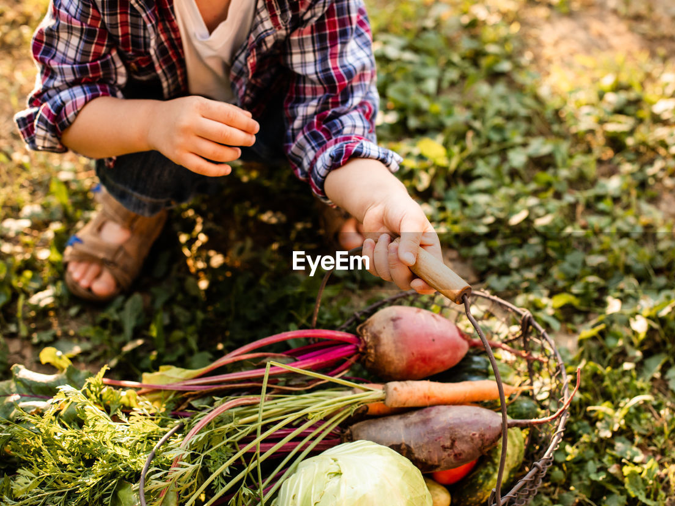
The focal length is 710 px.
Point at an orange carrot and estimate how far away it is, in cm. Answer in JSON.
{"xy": [441, 393], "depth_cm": 61.2}
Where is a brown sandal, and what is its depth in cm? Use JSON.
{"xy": [109, 252], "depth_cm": 76.0}
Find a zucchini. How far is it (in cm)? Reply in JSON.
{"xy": [488, 473], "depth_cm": 60.0}
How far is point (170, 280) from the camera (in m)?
0.806
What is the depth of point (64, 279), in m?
0.785
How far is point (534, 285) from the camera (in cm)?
79.8
